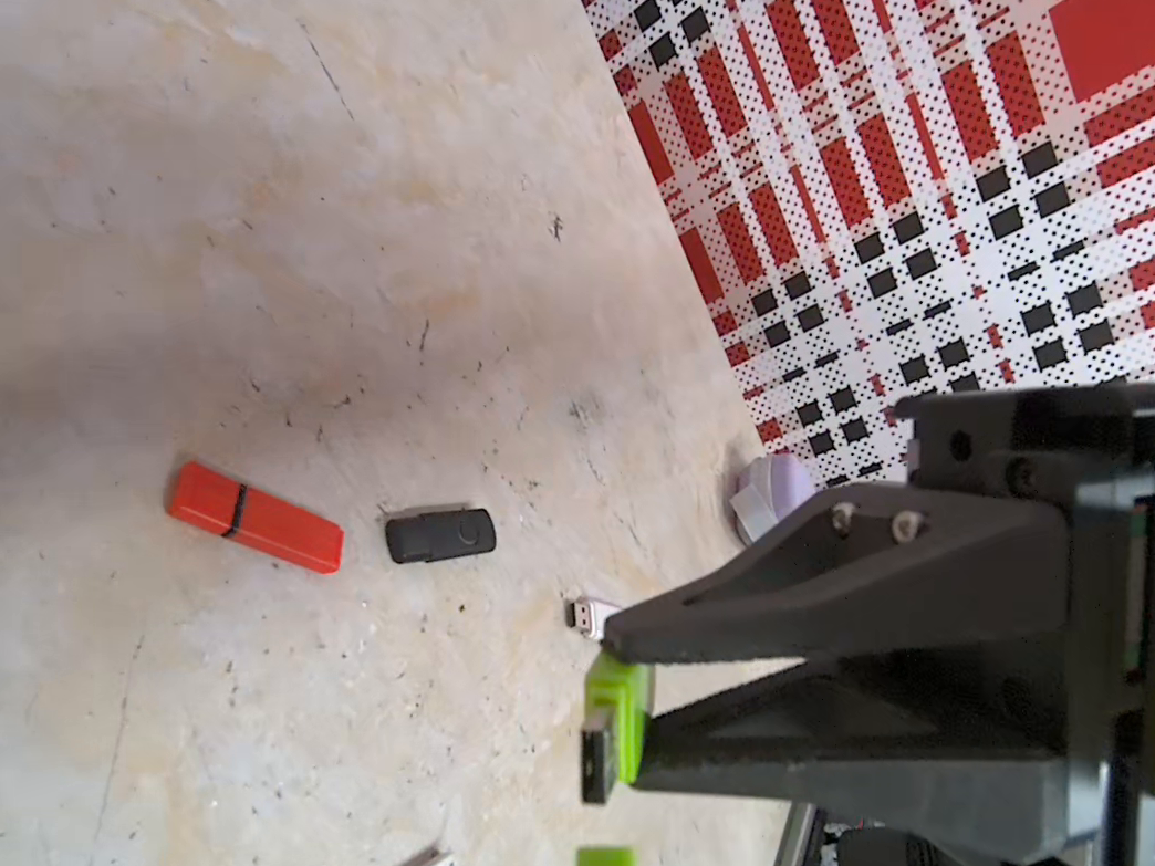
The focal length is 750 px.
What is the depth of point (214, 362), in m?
0.255
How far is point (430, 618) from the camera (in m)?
0.303
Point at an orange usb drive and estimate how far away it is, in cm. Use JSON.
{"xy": [238, 511], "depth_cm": 23.9}
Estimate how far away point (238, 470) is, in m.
0.252
